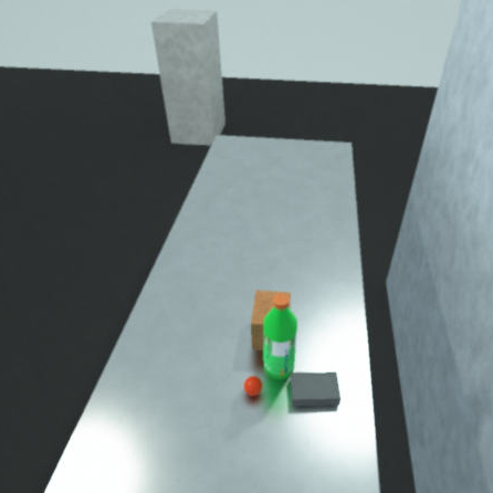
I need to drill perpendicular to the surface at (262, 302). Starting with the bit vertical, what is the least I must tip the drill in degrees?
0 deg

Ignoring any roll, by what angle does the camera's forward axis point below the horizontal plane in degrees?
39 deg

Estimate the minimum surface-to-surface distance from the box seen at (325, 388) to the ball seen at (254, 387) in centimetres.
6.1 centimeters

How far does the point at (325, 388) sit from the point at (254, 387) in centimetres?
14.8 centimeters

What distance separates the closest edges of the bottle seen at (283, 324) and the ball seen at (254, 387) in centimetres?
3.0 centimeters

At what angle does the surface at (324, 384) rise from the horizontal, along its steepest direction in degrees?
0 deg

